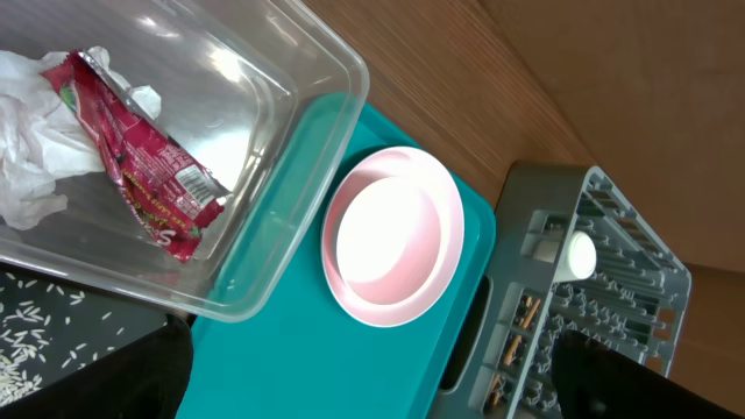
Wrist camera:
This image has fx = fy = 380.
Alignment to the white napkin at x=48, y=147, two components please: lateral and vertical. Use centimeters. Round it. Reply in plain English.

Jog 19 cm left and 1 cm up.

How far must the end effector move forward until its tips are level with the round pale pink plate at x=397, y=162, in centimeters? Round it. Reply in plain English.

Around 30 cm forward.

In the wrist image, what vertical offset does the teal tray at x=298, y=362 have from the end effector's pointing axis, in centimeters? Round it. Reply in plain English.

Go 22 cm down.

How far must you still advance to be level with the teal tray, in centimeters? Round it. Reply in plain English.

19 cm in the pointing direction.

